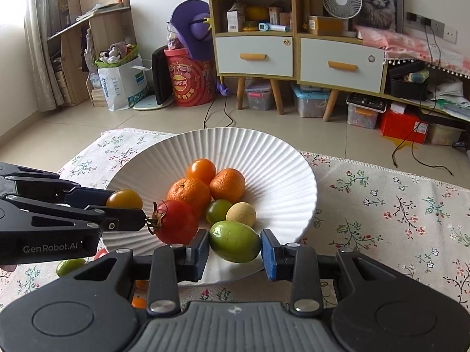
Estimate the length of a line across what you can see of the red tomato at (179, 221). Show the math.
Physical span ~ 4.3 cm
Opposite edges: (146, 221), (198, 222)
Apparent span = sqrt((198 - 146)**2 + (222 - 221)**2) = 52 px
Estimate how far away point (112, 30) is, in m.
1.336
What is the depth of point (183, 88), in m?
1.277
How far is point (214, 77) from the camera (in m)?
1.310
